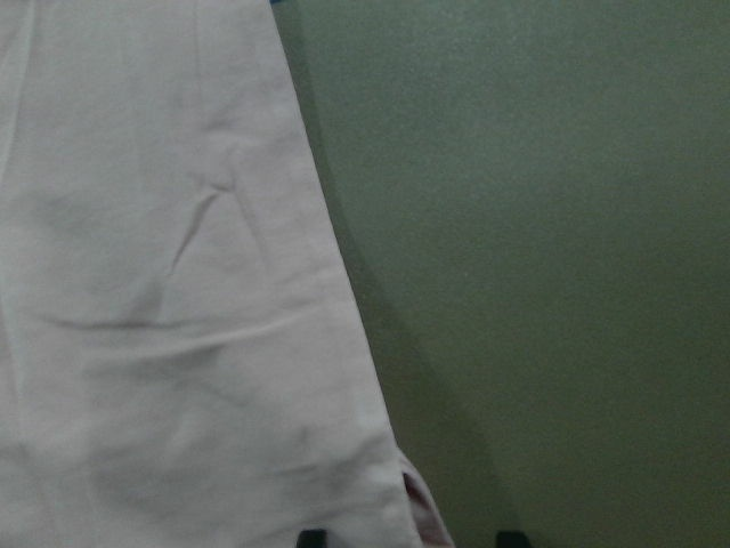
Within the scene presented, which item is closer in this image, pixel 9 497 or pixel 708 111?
pixel 708 111

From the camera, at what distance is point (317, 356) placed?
6.25 inches

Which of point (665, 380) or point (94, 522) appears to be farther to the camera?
point (94, 522)

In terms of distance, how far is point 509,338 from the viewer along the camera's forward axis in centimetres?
15.1

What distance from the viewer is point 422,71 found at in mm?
159

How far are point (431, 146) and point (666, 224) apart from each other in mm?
69

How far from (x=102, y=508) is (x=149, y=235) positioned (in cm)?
8.7

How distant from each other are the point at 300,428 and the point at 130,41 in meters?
0.136

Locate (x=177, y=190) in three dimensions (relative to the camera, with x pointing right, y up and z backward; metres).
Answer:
(-0.060, 0.026, -0.168)

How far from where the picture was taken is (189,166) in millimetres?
168

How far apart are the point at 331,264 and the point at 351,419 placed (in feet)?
0.152

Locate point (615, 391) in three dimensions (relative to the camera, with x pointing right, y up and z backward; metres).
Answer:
(0.069, -0.033, -0.147)

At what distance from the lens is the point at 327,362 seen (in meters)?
0.158

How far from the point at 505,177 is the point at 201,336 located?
4.11 inches

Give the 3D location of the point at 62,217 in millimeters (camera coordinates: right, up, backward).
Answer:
(-100, 18, -173)

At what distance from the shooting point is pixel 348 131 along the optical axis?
0.161 m

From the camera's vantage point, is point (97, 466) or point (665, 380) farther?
point (97, 466)

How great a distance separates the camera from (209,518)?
0.525 ft

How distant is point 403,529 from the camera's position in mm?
149

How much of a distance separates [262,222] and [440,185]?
2.19 inches

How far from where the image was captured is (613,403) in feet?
0.480
